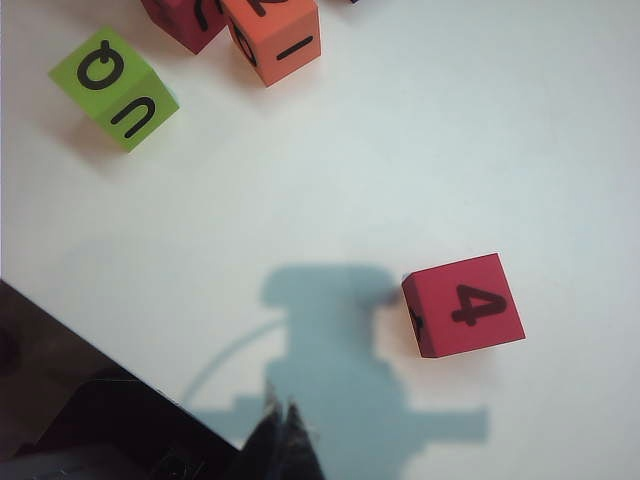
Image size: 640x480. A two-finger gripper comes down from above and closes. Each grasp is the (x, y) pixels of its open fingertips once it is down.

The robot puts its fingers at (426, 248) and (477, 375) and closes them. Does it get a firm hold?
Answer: Yes

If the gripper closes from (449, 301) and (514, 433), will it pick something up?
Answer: No

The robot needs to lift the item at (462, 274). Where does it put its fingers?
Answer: [[397, 269], [514, 350]]

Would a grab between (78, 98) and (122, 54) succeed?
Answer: No

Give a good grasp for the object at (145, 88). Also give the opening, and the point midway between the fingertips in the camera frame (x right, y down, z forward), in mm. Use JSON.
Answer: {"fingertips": [[85, 125], [157, 68]], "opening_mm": 65, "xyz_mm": [-146, -102, 327]}

